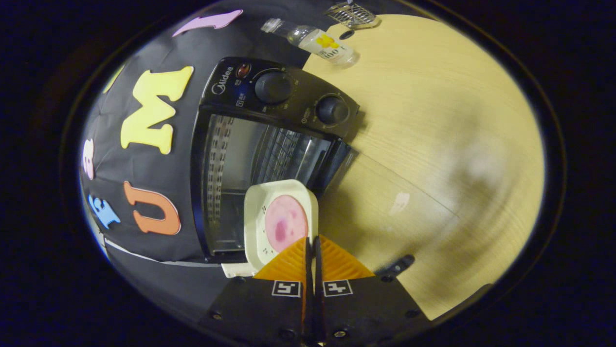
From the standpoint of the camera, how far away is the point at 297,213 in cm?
16.6

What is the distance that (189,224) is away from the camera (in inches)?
19.86

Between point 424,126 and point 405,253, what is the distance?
16.4 centimetres

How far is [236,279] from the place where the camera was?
0.201 ft

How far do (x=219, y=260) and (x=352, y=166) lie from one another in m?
0.30

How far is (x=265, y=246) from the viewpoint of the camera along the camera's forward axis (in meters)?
0.20

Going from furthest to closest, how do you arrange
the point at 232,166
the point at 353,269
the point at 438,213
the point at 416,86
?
the point at 232,166
the point at 416,86
the point at 438,213
the point at 353,269

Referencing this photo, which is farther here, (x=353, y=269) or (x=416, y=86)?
(x=416, y=86)

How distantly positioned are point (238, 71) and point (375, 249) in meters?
0.26

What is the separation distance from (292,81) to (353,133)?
12.9 cm

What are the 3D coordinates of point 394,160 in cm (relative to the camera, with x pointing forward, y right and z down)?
(16.3, 10.2, -1.8)

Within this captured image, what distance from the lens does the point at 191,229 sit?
0.52m

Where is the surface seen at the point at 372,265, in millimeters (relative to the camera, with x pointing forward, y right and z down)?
(157, 85, 136)

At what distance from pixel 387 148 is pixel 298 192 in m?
0.12

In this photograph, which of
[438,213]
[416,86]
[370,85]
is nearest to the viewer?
[438,213]

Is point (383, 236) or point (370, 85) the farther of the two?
point (370, 85)

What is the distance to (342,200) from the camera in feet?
0.72

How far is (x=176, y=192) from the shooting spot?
418mm

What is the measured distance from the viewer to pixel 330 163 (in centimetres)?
21.1

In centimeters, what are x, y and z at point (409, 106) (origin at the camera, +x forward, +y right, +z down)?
(14.6, 12.6, -9.6)

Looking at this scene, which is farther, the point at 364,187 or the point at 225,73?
the point at 364,187

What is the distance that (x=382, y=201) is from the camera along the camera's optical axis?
17.0 centimetres

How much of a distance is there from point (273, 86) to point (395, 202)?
18.3 cm
